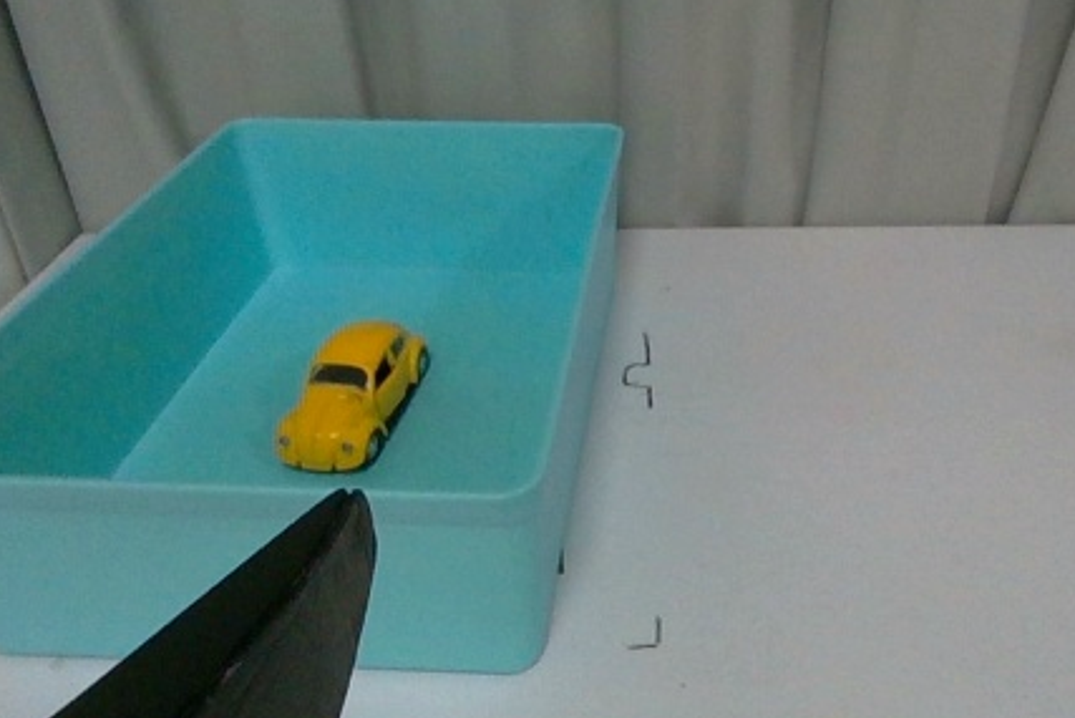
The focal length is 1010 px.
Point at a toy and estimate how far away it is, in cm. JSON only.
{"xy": [366, 371], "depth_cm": 46.4}
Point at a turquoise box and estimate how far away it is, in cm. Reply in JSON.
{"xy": [164, 346], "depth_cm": 51.1}
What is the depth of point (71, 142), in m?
0.59
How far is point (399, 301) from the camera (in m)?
0.60
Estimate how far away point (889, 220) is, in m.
0.64
